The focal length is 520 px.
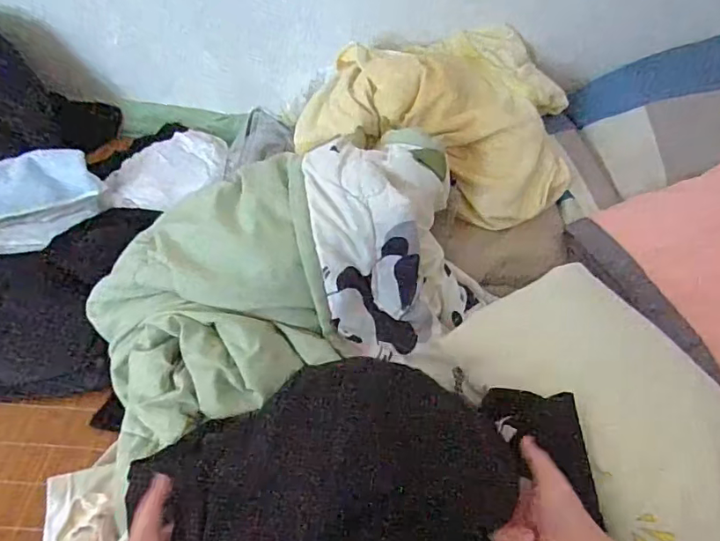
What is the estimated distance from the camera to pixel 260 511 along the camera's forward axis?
0.461m

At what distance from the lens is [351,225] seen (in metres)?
0.621

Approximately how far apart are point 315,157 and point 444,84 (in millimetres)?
276

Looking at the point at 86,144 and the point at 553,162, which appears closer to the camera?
the point at 553,162

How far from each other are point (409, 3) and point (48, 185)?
0.741 m

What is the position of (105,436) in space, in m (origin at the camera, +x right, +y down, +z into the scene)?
(-0.328, 0.215, 0.679)

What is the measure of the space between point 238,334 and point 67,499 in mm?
252

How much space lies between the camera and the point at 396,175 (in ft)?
2.119

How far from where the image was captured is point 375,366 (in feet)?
1.771

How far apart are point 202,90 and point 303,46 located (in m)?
0.228

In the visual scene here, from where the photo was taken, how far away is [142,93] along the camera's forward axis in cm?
108.4

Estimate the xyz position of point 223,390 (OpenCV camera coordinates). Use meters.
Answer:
(-0.154, 0.137, 0.593)

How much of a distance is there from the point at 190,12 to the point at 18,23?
0.997 ft

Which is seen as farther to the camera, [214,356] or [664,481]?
[214,356]

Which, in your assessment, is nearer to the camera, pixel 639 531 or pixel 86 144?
pixel 639 531

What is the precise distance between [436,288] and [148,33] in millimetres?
757

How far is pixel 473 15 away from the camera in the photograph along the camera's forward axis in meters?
1.052

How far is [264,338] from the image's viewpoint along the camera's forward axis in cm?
59.7

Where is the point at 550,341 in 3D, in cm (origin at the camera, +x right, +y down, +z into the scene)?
(21.8, 8.1, 58.1)

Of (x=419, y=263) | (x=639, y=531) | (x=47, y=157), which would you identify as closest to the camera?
(x=639, y=531)

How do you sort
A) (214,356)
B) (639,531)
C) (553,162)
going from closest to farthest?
(639,531) < (214,356) < (553,162)

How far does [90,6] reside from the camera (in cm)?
97.6

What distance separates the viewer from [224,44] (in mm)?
1065
